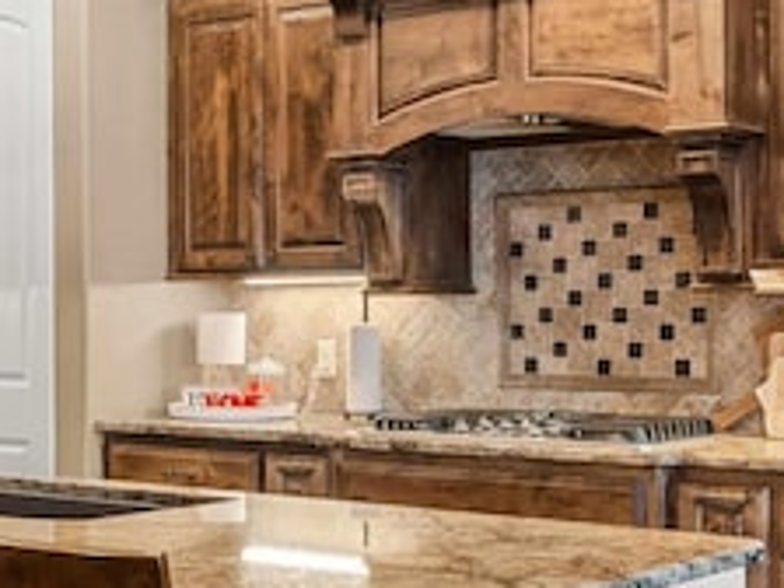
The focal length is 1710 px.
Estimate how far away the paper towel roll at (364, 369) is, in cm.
528.9
